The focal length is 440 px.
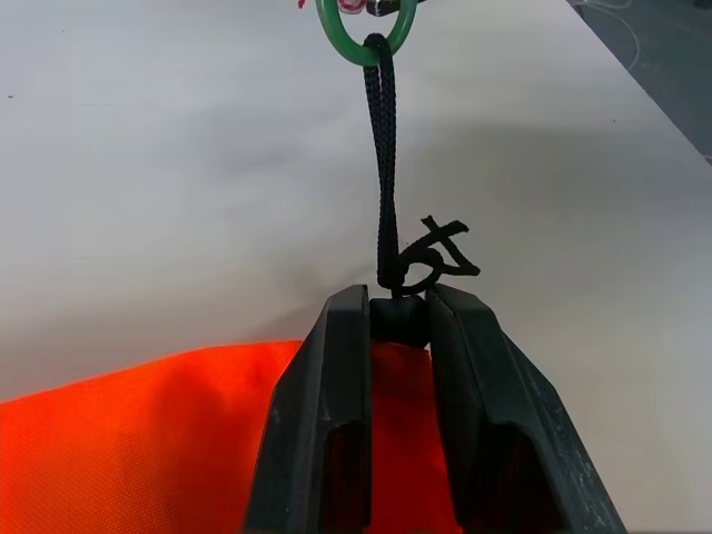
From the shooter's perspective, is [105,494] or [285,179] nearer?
[105,494]

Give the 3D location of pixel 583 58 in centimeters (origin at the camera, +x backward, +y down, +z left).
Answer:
(-22.6, -10.9, -11.7)

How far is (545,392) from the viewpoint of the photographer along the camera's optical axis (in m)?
0.066

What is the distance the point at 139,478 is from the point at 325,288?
65mm

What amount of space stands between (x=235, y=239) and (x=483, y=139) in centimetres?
10.6

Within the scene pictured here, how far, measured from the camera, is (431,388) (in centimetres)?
9.9

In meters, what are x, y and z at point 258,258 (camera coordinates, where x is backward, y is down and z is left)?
(-0.132, -0.003, 0.029)

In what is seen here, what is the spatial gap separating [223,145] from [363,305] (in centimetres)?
10.2

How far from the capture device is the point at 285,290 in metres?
0.126

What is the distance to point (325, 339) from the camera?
0.073 metres

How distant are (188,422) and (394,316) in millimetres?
48

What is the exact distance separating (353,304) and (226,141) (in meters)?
0.102

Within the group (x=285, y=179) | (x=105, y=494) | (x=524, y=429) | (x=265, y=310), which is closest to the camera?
(x=524, y=429)

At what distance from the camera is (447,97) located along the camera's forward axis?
7.44 inches

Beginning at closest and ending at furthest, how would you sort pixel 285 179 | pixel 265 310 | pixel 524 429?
pixel 524 429, pixel 265 310, pixel 285 179

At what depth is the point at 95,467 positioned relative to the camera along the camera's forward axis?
82 millimetres

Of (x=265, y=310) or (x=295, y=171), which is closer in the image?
(x=265, y=310)

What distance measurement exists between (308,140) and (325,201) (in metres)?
0.030

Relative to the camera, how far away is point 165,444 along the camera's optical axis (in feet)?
0.281

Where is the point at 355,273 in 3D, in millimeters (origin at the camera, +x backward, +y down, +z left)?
(-132, 2, 0)

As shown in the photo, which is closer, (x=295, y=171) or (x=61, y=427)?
(x=61, y=427)

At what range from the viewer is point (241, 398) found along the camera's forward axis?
0.097 meters

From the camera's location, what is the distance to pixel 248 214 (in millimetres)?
142
